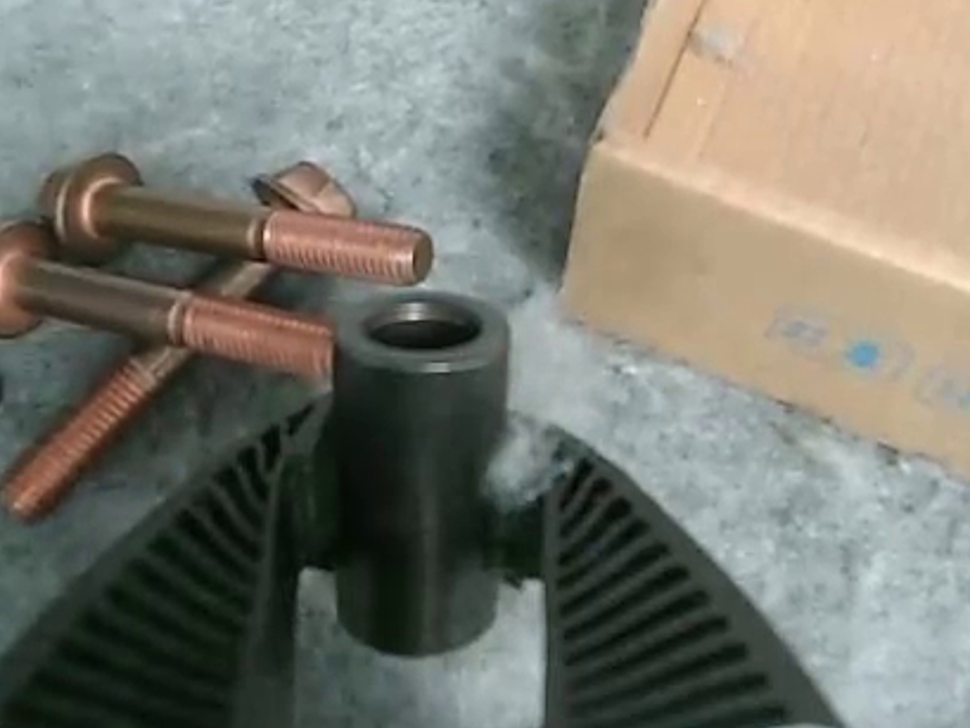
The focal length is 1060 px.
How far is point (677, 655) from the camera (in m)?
0.088
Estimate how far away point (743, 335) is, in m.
0.166
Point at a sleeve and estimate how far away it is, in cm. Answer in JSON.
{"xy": [416, 430], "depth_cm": 11.2}
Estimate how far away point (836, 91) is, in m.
0.213
